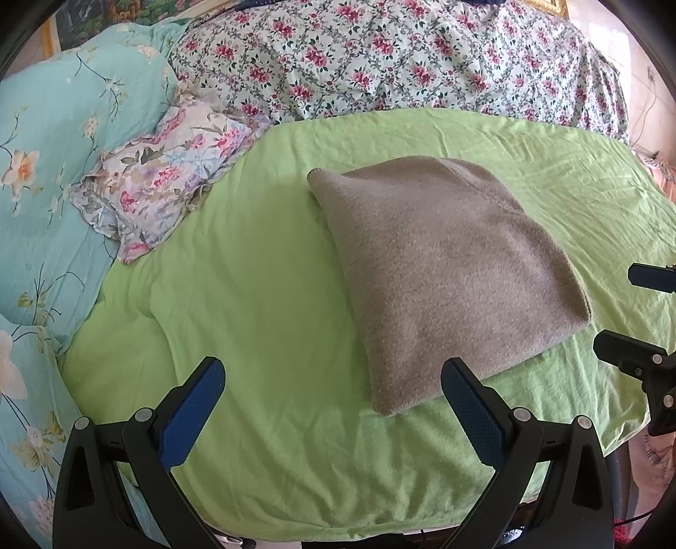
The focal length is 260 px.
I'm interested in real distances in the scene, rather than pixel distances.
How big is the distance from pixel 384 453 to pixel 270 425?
0.097 metres

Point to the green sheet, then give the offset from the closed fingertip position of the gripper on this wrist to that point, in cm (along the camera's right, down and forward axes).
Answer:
(253,295), offset (-8.9, -2.2, 15.4)

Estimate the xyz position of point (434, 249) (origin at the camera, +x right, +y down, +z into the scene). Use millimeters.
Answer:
(84, -29, 204)

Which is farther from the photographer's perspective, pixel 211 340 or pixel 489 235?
pixel 211 340

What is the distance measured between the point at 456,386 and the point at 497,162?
47.5 cm

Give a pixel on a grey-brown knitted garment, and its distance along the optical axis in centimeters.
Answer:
(443, 270), 19.5 centimeters

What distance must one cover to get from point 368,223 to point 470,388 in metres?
0.173

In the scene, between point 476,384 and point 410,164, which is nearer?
point 476,384

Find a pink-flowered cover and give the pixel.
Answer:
(401, 59)

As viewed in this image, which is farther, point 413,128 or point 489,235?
point 413,128

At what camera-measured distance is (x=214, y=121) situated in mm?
456

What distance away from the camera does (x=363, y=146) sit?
1.457 ft

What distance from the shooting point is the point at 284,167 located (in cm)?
44.3

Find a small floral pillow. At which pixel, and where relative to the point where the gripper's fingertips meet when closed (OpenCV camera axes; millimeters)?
(164,190), offset (-312, -210, 260)

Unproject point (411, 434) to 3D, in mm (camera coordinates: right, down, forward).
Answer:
(62, 117, 173)

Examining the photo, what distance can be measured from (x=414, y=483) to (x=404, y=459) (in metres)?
0.023

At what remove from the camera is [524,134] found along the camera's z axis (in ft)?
1.381

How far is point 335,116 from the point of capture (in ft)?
1.726

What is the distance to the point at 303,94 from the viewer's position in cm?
49.3

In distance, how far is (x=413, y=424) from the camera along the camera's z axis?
0.178 m

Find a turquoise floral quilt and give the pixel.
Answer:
[46,177]

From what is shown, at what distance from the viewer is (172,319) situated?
27.9 centimetres
